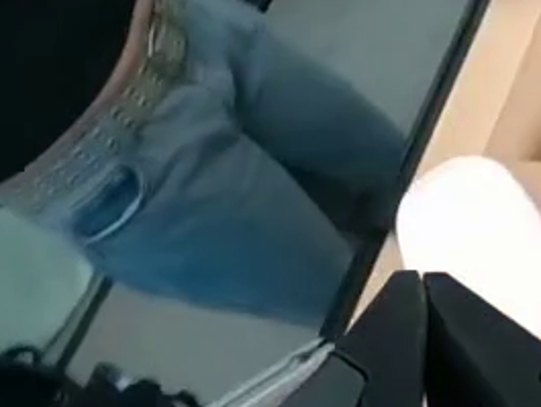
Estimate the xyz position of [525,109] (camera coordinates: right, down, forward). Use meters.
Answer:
(0.162, -0.060, 0.402)

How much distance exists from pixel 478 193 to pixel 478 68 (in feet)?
0.359

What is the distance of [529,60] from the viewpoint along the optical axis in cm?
41.5

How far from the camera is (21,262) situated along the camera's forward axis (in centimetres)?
219.2

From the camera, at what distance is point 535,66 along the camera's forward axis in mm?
410

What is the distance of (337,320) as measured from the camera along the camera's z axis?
0.418 meters

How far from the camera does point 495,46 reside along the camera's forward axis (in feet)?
1.413

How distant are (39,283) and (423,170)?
1.969 metres

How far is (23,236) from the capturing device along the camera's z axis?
2.180 meters

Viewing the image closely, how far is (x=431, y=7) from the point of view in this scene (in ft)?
5.493

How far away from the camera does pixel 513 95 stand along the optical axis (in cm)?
41.3

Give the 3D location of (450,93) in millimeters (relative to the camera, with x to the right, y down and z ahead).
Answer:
(122, -75, 434)

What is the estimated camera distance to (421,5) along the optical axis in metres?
1.704

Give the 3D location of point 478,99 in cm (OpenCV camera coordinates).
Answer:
(13.9, -7.0, 42.7)

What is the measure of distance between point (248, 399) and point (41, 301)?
1.960m
